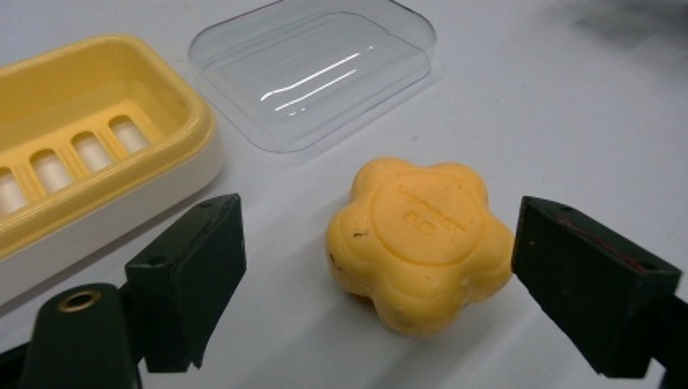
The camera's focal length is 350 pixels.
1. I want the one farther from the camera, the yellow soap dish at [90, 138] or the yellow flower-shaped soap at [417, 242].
yellow soap dish
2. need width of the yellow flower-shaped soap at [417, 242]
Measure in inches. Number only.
2.3
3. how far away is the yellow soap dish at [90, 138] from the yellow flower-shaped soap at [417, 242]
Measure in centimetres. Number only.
16.2
